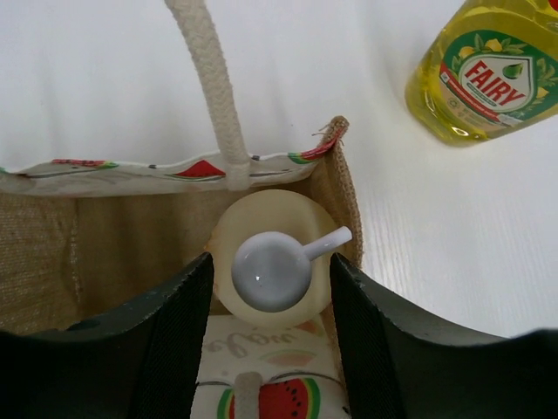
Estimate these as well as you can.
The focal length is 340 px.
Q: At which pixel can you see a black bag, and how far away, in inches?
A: I don't see any black bag in this image.
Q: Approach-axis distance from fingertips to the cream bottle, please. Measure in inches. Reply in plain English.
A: The cream bottle is 1.5 inches ahead.
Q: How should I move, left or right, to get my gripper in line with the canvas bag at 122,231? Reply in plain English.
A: Going by the photo, left.
